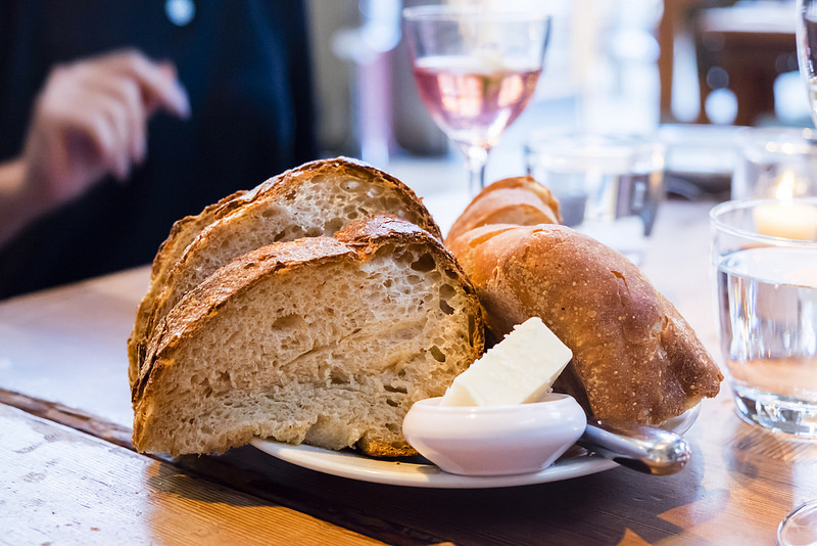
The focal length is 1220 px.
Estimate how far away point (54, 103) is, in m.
1.005
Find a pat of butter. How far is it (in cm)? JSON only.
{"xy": [512, 369], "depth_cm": 44.1}
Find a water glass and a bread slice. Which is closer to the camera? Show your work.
Water glass: pixel (603, 184), depth: about 74.5 cm
Bread slice: pixel (310, 346), depth: about 47.3 cm
Comparison: 47.3 < 74.5
Closer: bread slice
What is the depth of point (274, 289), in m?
0.463
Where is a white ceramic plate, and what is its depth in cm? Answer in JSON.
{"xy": [432, 474], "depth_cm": 43.6}
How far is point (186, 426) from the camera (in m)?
0.465
